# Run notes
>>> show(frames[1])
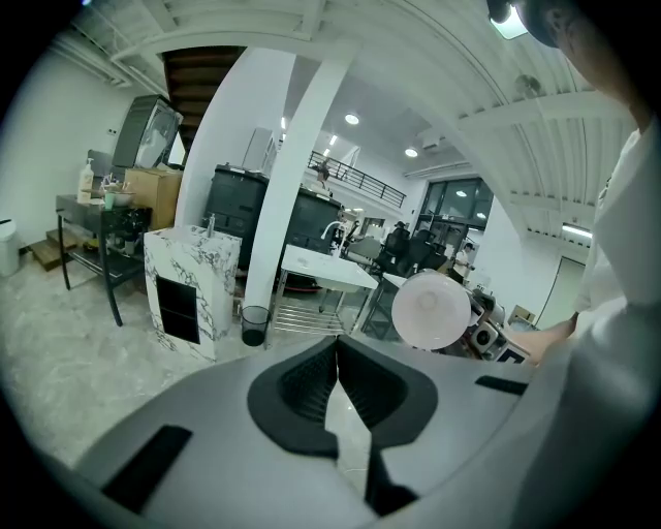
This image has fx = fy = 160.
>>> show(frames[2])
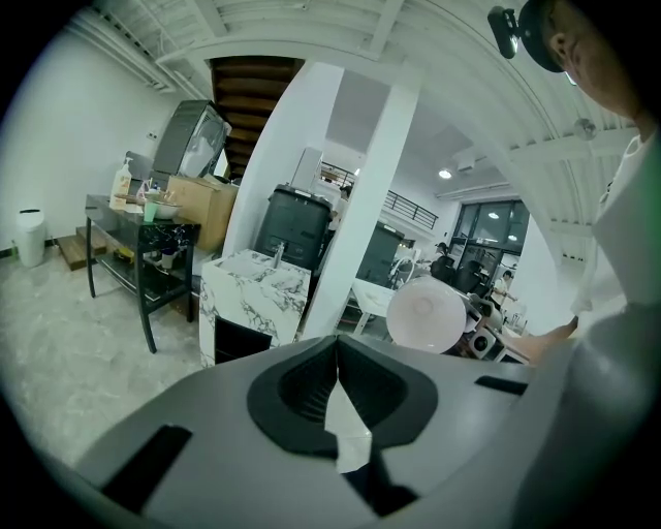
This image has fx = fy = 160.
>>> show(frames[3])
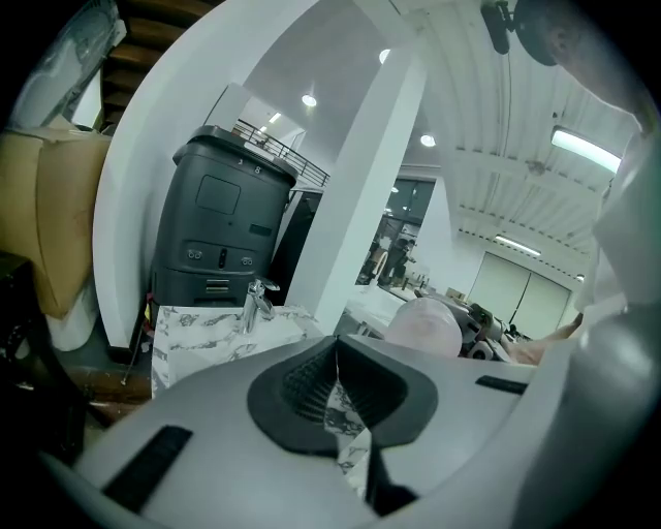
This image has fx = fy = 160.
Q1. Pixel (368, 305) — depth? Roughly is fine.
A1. about 1.0 meters

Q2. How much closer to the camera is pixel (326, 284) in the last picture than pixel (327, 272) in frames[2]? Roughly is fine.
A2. 0.4 meters

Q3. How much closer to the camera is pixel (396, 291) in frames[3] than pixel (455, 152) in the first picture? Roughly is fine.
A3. 2.1 meters

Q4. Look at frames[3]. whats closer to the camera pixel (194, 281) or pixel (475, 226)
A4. pixel (194, 281)

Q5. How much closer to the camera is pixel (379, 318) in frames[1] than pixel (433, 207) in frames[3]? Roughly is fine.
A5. 3.2 meters

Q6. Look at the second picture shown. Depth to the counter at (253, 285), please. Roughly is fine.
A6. about 0.6 meters

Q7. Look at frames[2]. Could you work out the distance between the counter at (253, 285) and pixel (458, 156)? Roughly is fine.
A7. about 6.9 meters

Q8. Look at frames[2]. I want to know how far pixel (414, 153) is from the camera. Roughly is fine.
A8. about 4.8 meters

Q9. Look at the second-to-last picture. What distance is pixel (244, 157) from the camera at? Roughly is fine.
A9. about 2.2 meters

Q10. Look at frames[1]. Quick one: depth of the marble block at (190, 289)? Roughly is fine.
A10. about 0.7 meters

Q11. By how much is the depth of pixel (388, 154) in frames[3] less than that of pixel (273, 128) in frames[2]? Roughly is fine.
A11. 0.4 meters

